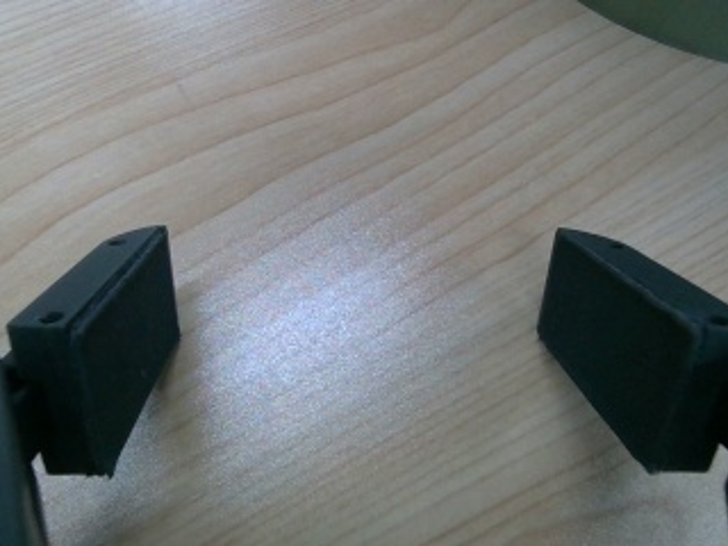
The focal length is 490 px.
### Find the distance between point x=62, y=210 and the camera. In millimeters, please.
Depth: 108 millimetres.

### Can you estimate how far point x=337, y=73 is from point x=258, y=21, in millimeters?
Estimated: 30 millimetres.

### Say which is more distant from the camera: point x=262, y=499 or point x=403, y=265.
Point x=403, y=265, it's more distant.

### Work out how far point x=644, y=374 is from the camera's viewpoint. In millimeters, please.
75 millimetres from the camera.

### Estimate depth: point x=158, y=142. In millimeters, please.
About 118 millimetres.

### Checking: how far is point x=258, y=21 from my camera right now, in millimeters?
Roughly 138 millimetres from the viewpoint.

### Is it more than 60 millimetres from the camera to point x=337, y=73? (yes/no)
yes

